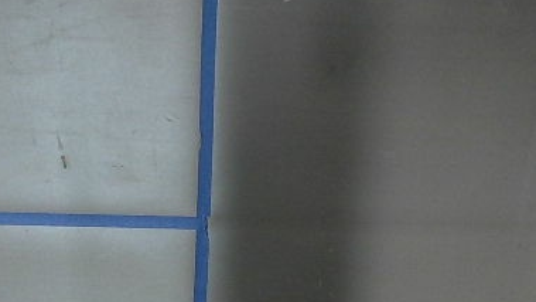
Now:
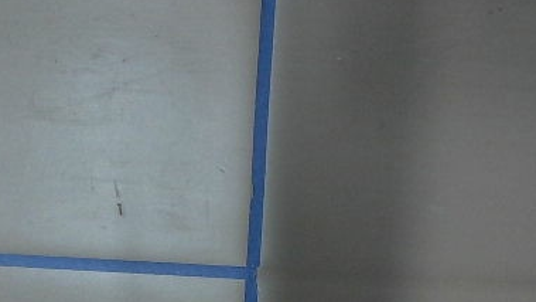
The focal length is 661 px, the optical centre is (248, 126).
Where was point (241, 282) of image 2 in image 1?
[192, 232]
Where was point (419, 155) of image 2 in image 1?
[370, 99]
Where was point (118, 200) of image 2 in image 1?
[61, 153]
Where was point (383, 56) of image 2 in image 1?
out of view
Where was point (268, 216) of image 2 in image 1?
[217, 164]
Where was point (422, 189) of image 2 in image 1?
[373, 133]
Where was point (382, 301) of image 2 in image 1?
[335, 246]
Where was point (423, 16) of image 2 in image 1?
out of view
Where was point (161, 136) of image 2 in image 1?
[104, 85]
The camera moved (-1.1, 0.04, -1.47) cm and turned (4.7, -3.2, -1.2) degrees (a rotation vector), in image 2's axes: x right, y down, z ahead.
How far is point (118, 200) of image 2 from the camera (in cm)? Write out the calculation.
Match in image 1: (61, 153)
Lens distortion: small
Corrected for the turn = (61, 153) rotated by (-4.7, 3.2, 1.2) degrees = (98, 203)
Disparity in x = 98 - 118 = -20 px
Pixels from centre = 98 - 248 = -150 px
Depth = (focal length * move right - pixels from centre * move ahead) / disparity = (661 * (-1.1) - (-150) * (-1.47)) / (-20) = (-727.1 - 220.5) / (-20) = -947.6 / (-20) = 47.4 cm
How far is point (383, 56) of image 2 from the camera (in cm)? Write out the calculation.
Match in image 1: out of view, so can't triangulate
Depth by eye: about 46.1 cm
